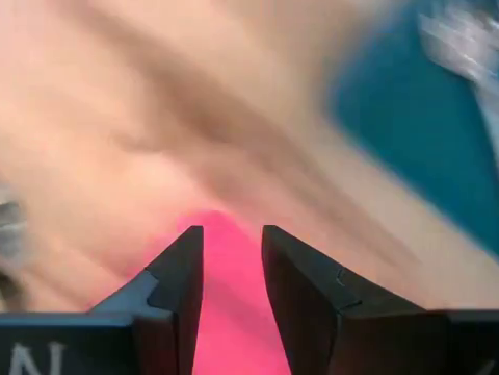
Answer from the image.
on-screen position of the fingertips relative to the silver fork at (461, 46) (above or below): Below.
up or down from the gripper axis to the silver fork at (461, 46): Up.
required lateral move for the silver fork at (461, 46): Right.
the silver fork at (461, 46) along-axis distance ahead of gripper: 10.6 cm.
